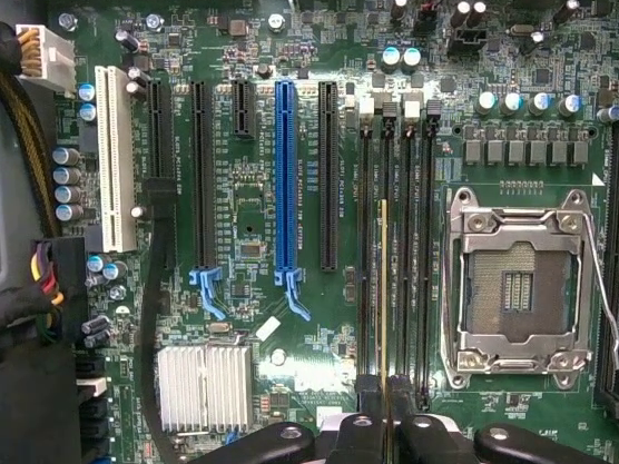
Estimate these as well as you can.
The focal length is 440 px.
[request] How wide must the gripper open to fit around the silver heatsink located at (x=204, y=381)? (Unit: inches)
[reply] 1.8 inches, roughly.
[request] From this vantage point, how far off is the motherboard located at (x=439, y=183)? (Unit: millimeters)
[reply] The motherboard located at (x=439, y=183) sits about 217 millimeters away.
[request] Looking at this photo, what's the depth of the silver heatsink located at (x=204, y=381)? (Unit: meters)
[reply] 0.220 meters from the camera.
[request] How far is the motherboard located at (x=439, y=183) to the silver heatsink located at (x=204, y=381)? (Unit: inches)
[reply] They're about 6.1 inches apart.
